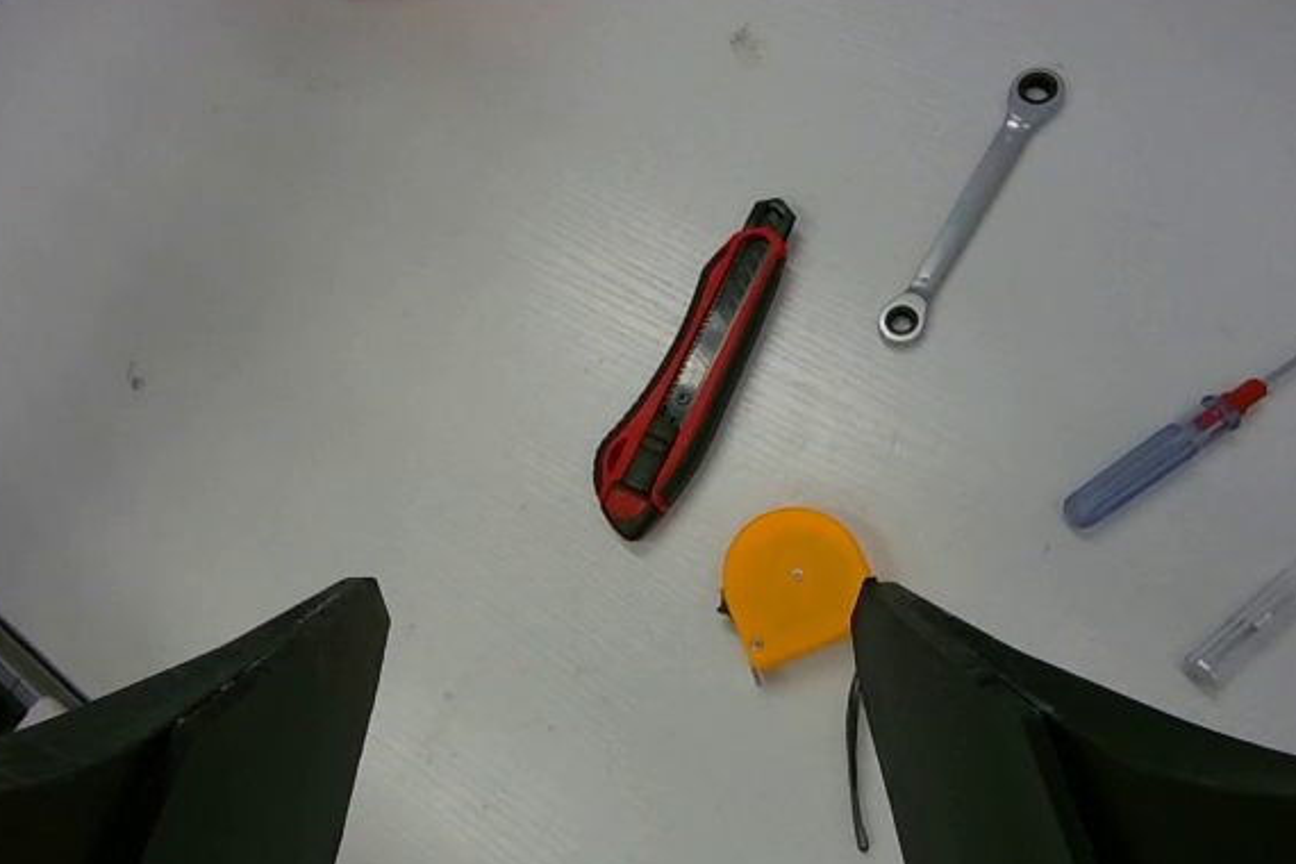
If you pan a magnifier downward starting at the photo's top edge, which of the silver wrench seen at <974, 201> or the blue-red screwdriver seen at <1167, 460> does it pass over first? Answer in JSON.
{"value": "the silver wrench"}
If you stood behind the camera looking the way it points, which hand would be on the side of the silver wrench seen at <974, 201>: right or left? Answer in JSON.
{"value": "right"}
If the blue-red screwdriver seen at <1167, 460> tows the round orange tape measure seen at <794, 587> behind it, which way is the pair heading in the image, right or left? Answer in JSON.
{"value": "right"}
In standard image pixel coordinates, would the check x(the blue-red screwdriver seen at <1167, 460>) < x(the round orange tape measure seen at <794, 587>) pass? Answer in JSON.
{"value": "no"}
